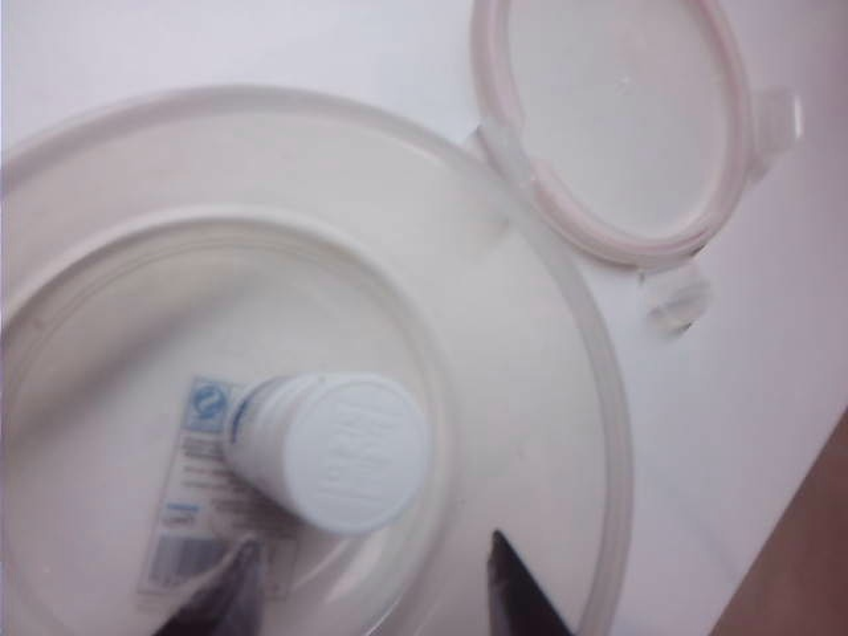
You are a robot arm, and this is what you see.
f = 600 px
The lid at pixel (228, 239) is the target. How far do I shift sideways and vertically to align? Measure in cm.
Left: 5.2 centimeters / up: 1.5 centimeters.
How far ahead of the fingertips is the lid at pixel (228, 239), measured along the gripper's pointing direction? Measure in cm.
9.9 centimeters.
